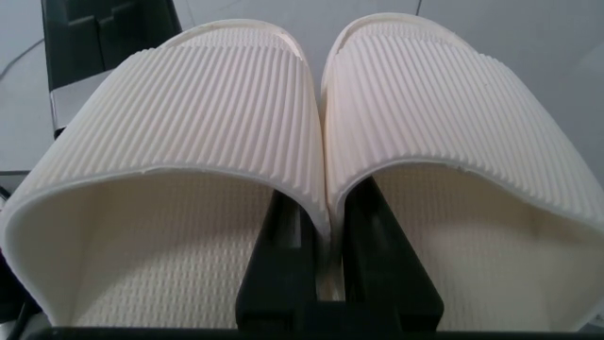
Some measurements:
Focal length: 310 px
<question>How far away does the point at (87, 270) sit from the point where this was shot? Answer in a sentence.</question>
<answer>The point at (87, 270) has a depth from the camera of 12.0cm.</answer>
